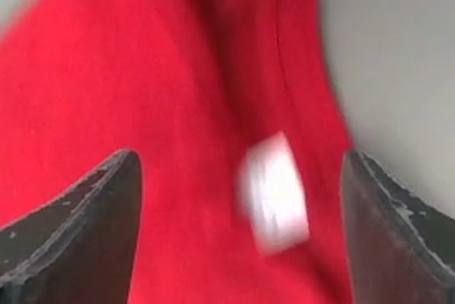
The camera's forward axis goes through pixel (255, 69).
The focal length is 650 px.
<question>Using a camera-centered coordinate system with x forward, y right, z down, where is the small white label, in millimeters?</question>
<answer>(238, 6, 44)</answer>
